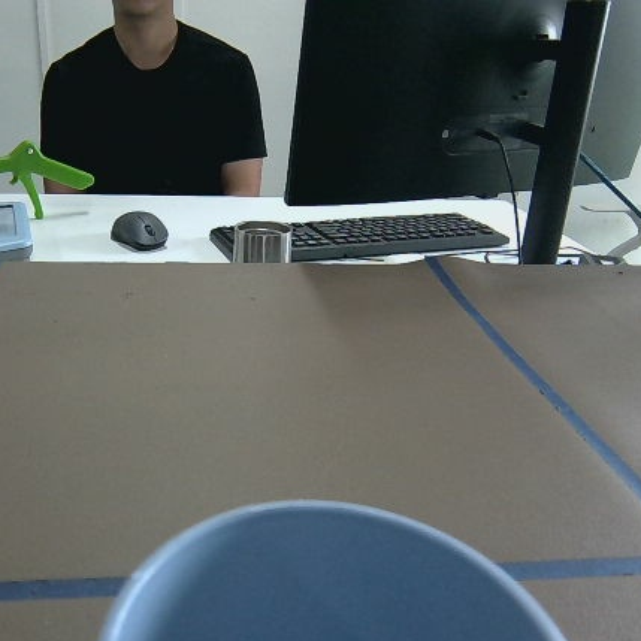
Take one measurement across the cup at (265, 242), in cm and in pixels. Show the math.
True size ≈ 5.7 cm
Edge pixels: (233, 242), (290, 242)
Size in the image = 290 − 233 = 57 px
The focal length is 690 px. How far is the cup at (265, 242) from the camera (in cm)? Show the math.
Depth = focal length × true size / size in the image = 690 × 5.7 / 57 = 69.0 cm
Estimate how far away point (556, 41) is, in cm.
69.9
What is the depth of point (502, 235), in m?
1.067
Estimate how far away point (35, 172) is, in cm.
108.9
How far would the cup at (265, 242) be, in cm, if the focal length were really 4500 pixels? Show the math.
Depth = focal length × true size / size in the image = 4500 × 5.7 / 57 = 450.0 cm
